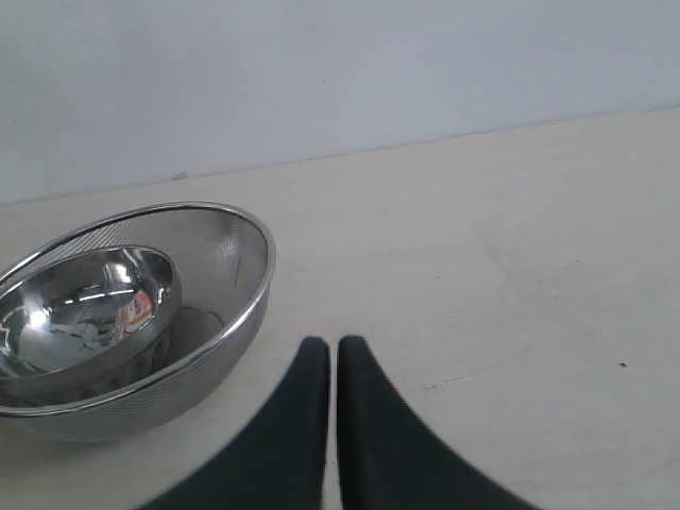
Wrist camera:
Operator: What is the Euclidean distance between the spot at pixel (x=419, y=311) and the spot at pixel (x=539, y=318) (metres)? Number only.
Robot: 0.085
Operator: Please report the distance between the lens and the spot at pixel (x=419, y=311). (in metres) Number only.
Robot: 0.401
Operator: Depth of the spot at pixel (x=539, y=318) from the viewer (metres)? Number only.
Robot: 0.376
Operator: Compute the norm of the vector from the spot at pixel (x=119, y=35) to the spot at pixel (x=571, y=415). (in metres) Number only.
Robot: 0.577
